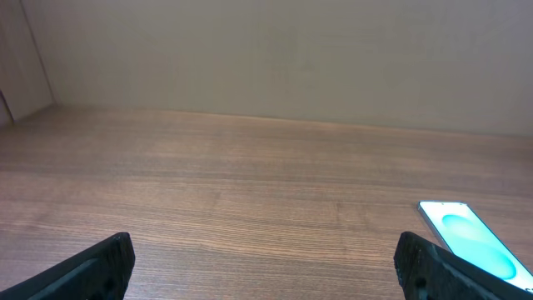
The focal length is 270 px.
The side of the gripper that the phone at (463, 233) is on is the right.
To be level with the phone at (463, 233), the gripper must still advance 18 centimeters.
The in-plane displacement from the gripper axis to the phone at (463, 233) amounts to 24 centimeters right and 16 centimeters down.
